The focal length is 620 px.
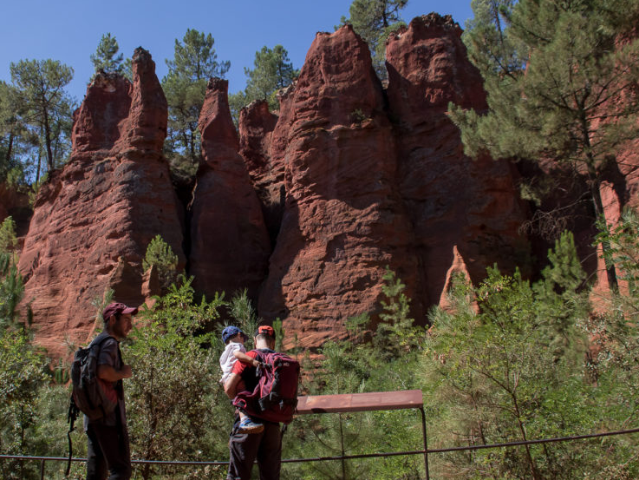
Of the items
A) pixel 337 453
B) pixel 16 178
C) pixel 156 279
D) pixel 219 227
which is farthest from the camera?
pixel 16 178

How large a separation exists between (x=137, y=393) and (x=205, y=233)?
15.3 meters

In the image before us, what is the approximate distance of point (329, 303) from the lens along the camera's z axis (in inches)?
878

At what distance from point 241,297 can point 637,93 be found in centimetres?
1426

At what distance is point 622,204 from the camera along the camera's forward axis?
20382 mm

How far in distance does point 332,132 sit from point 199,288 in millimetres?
8203

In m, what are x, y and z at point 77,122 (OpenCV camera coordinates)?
(-11.06, -5.36, 27.78)

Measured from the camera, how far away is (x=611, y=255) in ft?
34.0

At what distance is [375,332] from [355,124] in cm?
870

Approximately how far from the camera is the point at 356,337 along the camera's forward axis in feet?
69.2

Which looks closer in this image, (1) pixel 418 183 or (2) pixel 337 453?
(2) pixel 337 453

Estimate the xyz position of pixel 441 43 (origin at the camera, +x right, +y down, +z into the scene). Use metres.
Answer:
(5.05, -8.16, 26.49)

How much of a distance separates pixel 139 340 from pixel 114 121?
18380 millimetres

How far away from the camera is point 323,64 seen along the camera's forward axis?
86.5 feet

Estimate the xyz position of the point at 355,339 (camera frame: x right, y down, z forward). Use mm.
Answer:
(1207, 3358, 21043)

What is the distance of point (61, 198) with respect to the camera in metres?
26.8

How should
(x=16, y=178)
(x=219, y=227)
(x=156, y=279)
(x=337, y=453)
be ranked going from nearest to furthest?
(x=337, y=453) → (x=156, y=279) → (x=219, y=227) → (x=16, y=178)

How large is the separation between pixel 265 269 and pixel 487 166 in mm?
9744

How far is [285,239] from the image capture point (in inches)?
968

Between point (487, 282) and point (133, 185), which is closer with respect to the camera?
point (487, 282)

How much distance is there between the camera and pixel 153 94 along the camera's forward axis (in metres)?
26.4

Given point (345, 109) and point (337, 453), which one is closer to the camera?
point (337, 453)

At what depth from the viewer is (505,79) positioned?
18568 mm
